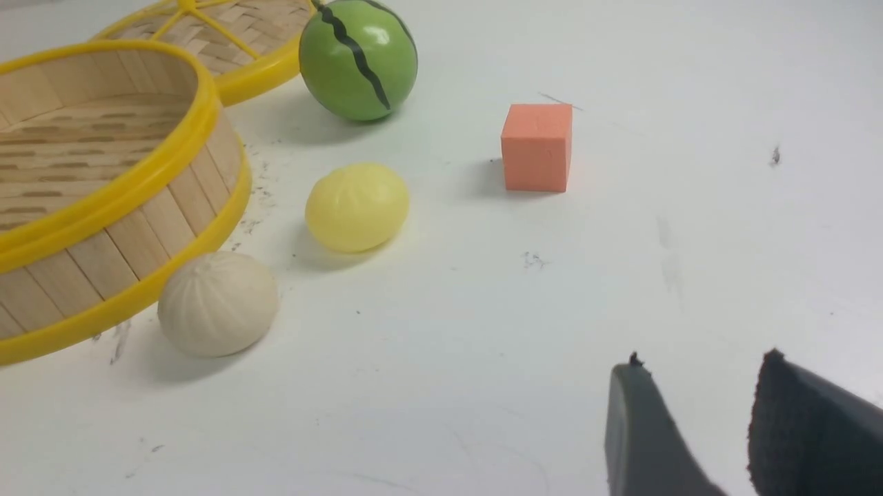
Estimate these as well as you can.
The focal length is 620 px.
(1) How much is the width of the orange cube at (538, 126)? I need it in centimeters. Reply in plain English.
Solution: For the orange cube at (538, 126), the width is 3.5 cm.
